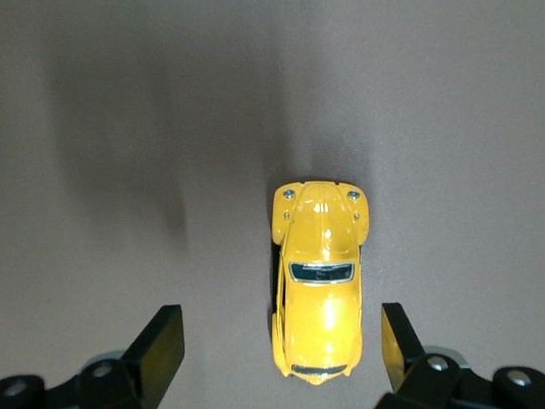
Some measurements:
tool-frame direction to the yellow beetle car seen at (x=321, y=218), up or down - up
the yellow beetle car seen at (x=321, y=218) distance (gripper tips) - 0.044 metres
